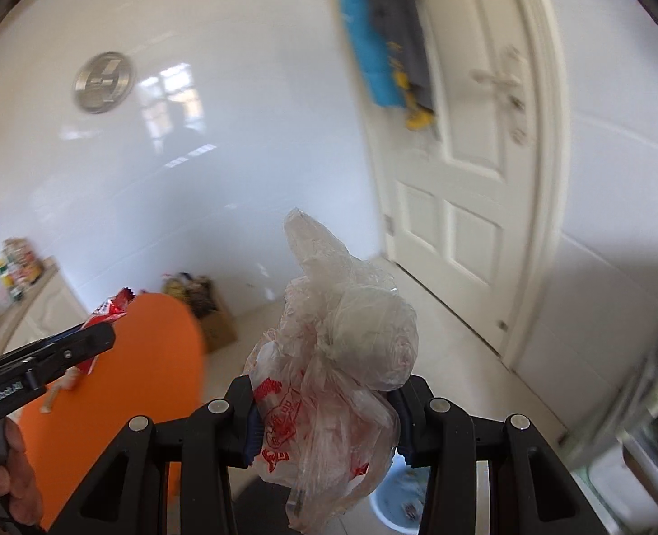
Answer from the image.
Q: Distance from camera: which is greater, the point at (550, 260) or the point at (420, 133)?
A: the point at (420, 133)
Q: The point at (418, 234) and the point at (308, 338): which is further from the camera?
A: the point at (418, 234)
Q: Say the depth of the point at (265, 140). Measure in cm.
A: 116.7 cm
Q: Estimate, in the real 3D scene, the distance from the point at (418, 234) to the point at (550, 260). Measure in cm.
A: 70.6 cm
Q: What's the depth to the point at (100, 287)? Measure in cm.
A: 111.2 cm
